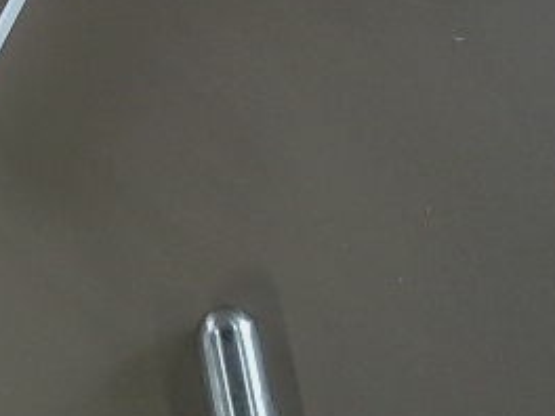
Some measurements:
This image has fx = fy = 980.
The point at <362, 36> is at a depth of 15.1 inches.
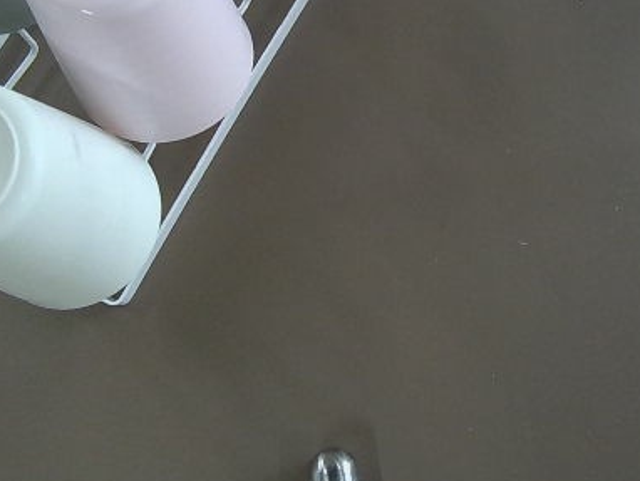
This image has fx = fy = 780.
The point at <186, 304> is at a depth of 15.7 inches.
